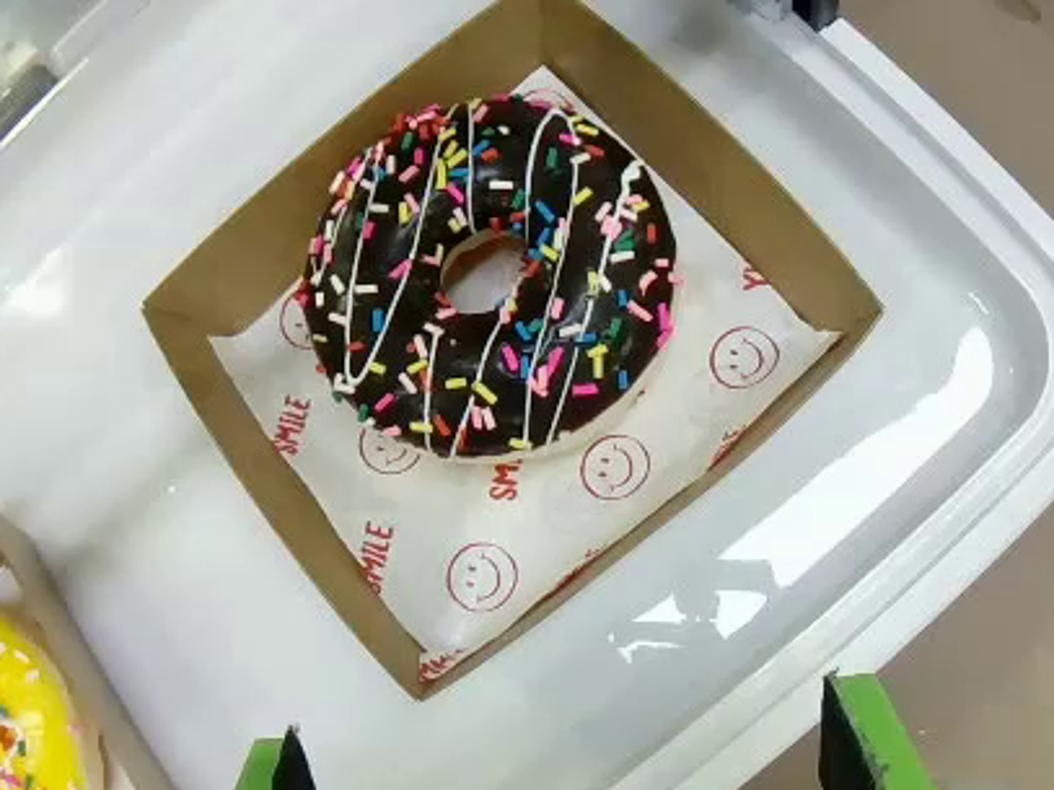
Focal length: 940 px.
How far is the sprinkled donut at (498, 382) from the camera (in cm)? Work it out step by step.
Physical span ~ 8.8 cm
Opposite edges: (311, 329), (666, 224)
Span in pixels = sqrt((666 - 311)**2 + (329 - 224)**2) = 370 px
Depth = focal length * physical span / span in pixels = 940 * 8.8 / 370 = 22.4 cm
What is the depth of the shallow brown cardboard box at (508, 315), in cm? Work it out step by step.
Physical span ~ 14.8 cm
Opposite edges: (263, 512), (731, 138)
Span in pixels = sqrt((731 - 263)**2 + (512 - 138)**2) = 599 px
Depth = focal length * physical span / span in pixels = 940 * 14.8 / 599 = 23.2 cm
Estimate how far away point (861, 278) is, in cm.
20.9
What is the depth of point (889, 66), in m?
0.221
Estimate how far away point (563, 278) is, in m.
0.210
